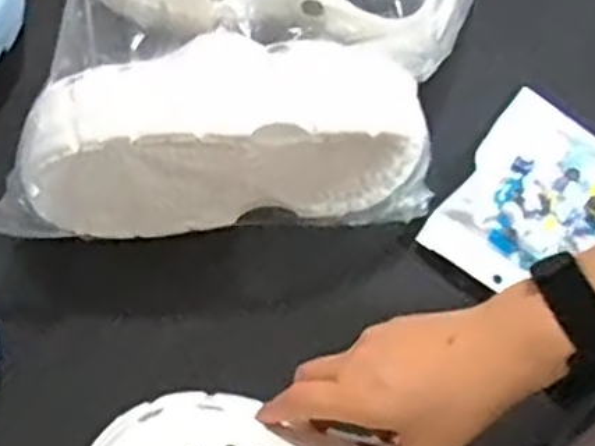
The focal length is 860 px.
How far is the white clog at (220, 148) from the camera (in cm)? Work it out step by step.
Opposite edges: (14, 158), (426, 124)
Real span ≈ 26.2 cm
Span in the image = sqrt((426 - 14)^2 + (158 - 124)^2) = 413 px
Distance from the camera = focal length * real span / span in the image = 860 * 26.2 / 413 = 54.6 cm
